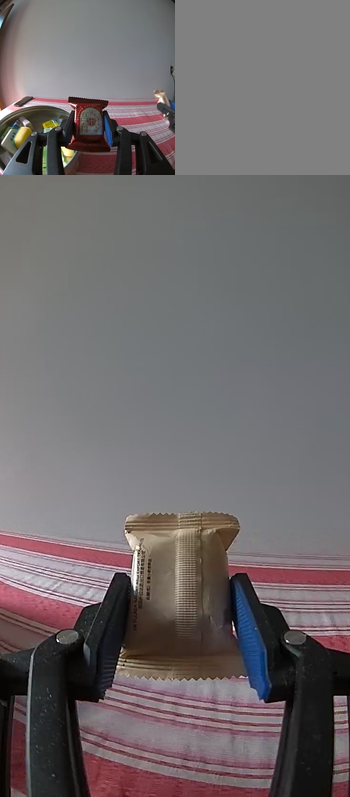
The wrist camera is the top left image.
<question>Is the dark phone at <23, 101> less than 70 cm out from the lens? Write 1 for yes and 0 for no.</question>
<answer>1</answer>
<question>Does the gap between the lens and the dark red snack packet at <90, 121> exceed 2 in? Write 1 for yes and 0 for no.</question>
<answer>1</answer>
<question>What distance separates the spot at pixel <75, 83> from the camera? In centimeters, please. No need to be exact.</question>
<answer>49 cm.</answer>
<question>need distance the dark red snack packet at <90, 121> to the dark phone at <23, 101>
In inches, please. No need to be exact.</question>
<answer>21 in.</answer>
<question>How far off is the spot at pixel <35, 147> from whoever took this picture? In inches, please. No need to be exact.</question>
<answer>2 in.</answer>
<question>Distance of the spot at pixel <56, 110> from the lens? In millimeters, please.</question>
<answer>245 mm.</answer>
